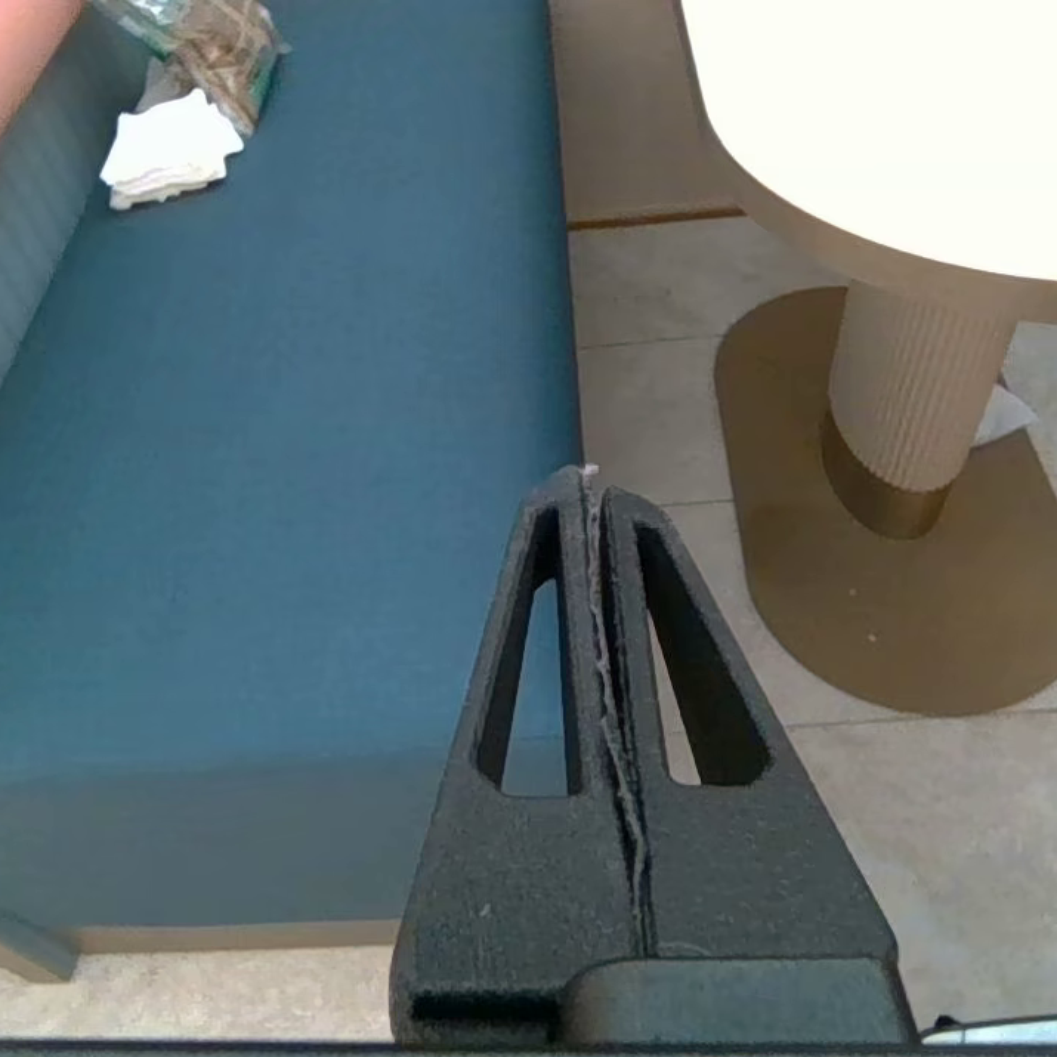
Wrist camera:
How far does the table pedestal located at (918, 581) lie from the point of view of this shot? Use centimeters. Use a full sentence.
From where the picture was taken, the table pedestal located at (918, 581) is about 115.4 centimeters away.

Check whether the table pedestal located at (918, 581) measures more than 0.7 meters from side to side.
No.

